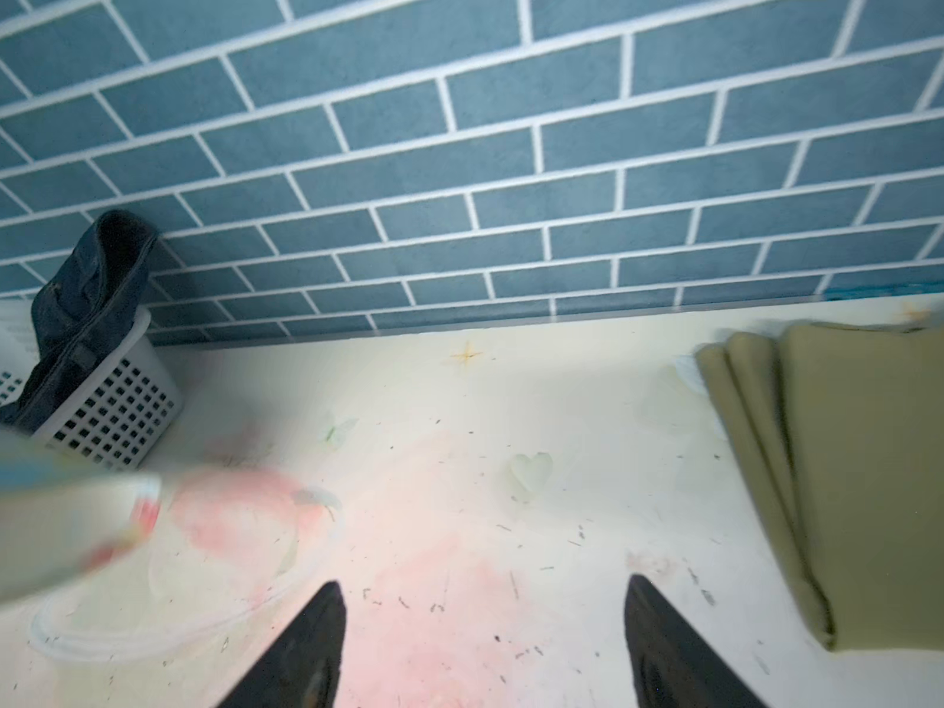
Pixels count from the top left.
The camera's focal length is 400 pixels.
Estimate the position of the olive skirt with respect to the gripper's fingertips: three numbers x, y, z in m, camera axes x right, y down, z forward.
[0.264, 0.011, 0.150]
